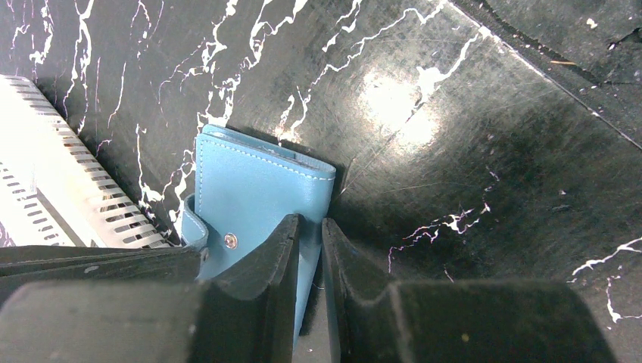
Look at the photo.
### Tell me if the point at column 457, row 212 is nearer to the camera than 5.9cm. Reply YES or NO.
NO

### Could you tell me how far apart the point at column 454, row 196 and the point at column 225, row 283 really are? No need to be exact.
9cm

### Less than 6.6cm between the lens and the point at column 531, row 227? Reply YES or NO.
NO

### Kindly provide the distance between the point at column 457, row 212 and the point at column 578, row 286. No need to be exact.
4cm

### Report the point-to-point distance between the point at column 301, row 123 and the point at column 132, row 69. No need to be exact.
13cm

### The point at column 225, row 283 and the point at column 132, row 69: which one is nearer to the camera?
the point at column 225, row 283

